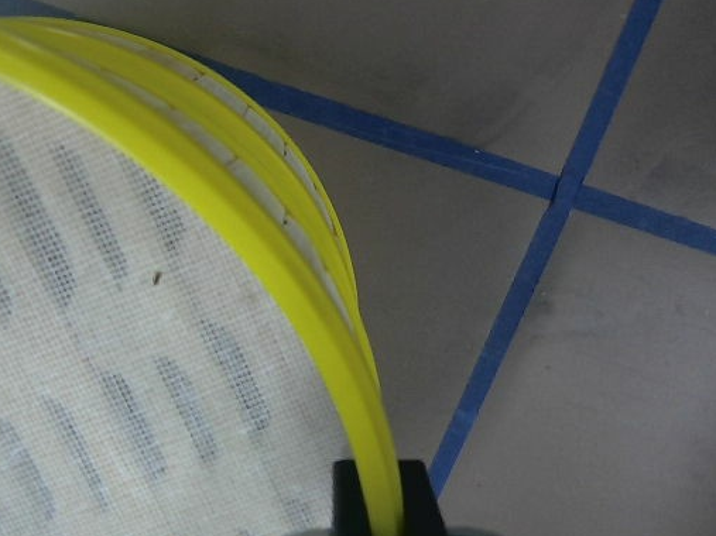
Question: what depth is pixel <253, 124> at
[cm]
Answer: 18.3 cm

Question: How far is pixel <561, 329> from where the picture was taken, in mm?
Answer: 275 mm

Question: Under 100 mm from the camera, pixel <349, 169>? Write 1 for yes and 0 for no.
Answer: 0

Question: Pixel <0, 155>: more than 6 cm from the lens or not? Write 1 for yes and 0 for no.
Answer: 1

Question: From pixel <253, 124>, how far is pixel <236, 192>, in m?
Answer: 0.079 m

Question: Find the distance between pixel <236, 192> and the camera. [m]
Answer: 0.110 m

